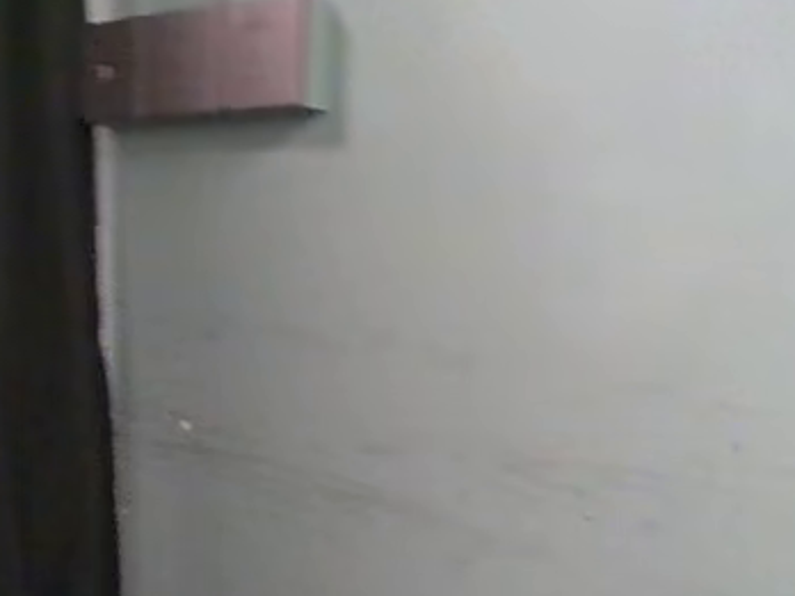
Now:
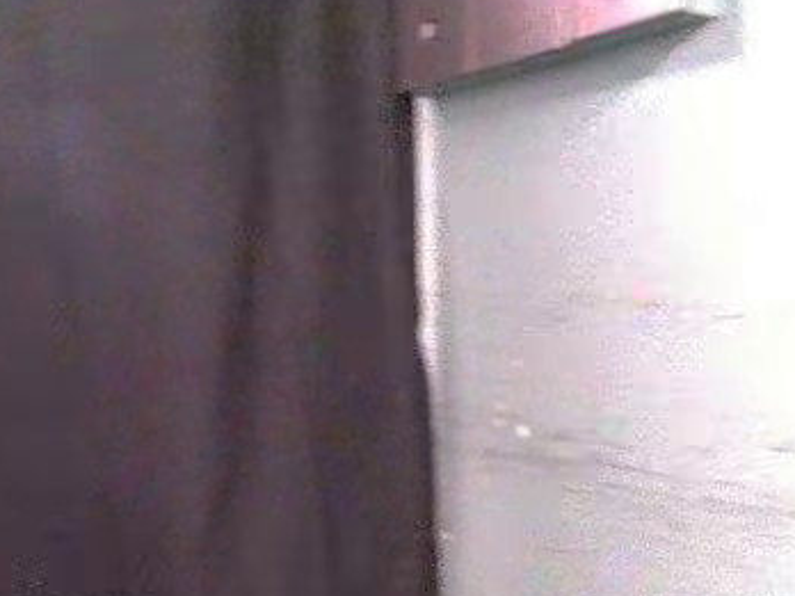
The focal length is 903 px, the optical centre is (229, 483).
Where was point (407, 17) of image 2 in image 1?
[88, 56]
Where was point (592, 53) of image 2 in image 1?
[239, 117]
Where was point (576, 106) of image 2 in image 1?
[228, 158]
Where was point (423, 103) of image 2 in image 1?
[102, 133]
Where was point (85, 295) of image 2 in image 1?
out of view
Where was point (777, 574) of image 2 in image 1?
[369, 544]
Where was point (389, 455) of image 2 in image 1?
[75, 443]
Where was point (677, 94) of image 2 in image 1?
[301, 163]
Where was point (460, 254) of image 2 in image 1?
[135, 269]
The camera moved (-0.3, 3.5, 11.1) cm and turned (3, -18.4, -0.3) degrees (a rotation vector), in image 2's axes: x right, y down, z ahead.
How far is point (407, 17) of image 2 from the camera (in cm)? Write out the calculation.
Match in image 1: (88, 56)
Lens distortion: small
Corrected for the turn = (88, 56) rotated by (-3, 18.4, 0.3) degrees = (383, 112)
Shift in y = 112 - 17 = 95 px
Pixels from centre = 112 - 483 = -371 px
Depth = (focal length × move down - pixels from centre × move ahead) / shift = (903 × 3.5 - (-371) × 11.1) / 95 = (3160.5 - (-4118.1)) / 95 = 7278.6 / 95 = 76.6 cm
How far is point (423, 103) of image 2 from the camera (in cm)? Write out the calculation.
Match in image 1: (102, 133)
Lens distortion: small
Corrected for the turn = (102, 133) rotated by (-3, 18.4, 0.3) degrees = (396, 185)
Shift in y = 185 - 103 = 82 px
Pixels from centre = 185 - 483 = -298 px
Depth = (focal length × move down - pixels from centre × move ahead) / shift = (903 × 3.5 - (-298) × 11.1) / 82 = (3160.5 - (-3307.8)) / 82 = 6468.3 / 82 = 78.9 cm
